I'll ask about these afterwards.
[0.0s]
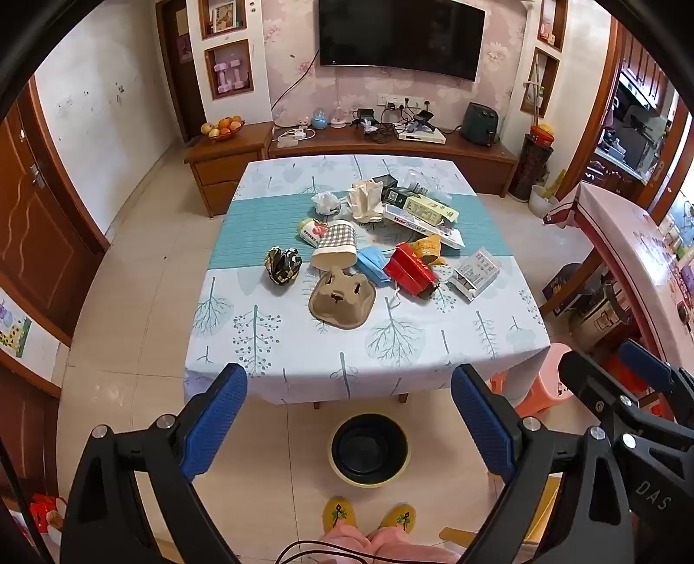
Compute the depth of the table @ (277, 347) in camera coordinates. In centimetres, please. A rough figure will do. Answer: Roughly 41 centimetres.
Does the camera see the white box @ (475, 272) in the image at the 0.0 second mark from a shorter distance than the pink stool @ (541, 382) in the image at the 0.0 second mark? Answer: Yep.
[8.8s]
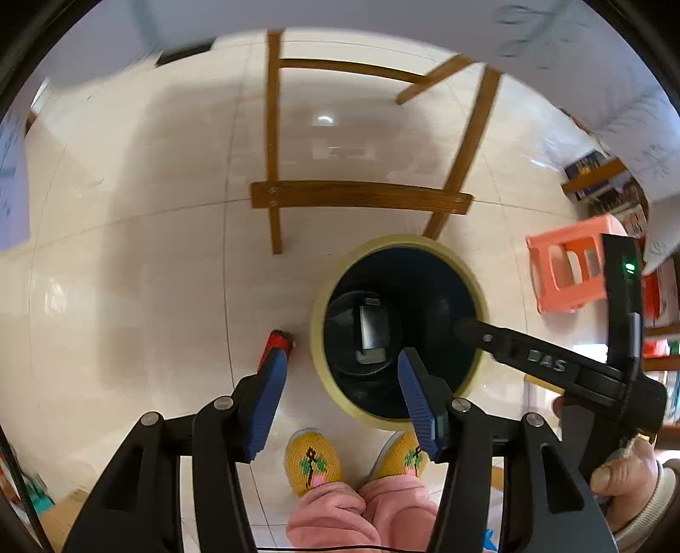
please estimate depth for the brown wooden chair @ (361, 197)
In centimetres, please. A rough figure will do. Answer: Roughly 42 centimetres.
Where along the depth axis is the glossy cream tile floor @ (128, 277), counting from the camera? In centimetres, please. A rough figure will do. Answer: Roughly 46 centimetres.
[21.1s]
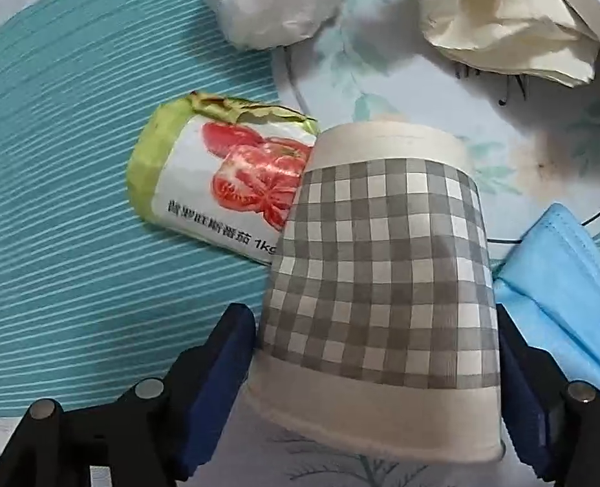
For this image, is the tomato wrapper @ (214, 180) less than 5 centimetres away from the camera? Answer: Nope.
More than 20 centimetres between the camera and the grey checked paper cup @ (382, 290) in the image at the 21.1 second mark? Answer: Nope.
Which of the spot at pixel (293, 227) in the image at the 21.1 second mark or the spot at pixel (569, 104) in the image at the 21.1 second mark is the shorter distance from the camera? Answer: The spot at pixel (293, 227) in the image at the 21.1 second mark.
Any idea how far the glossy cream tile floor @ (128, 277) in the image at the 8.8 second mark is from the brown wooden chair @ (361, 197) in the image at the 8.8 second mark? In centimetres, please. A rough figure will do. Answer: Roughly 54 centimetres.
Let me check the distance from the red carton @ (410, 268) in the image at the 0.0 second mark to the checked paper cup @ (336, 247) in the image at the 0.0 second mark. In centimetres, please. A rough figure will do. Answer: Roughly 13 centimetres.
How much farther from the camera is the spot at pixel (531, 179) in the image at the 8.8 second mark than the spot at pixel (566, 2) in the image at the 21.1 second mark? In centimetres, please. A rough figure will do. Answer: 62 centimetres.
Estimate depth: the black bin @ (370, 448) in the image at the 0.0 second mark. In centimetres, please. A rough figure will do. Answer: Roughly 88 centimetres.
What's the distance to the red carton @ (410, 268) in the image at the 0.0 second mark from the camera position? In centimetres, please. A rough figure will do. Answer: Roughly 44 centimetres.
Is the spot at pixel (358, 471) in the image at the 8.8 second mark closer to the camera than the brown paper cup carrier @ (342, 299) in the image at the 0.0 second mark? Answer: Nope.
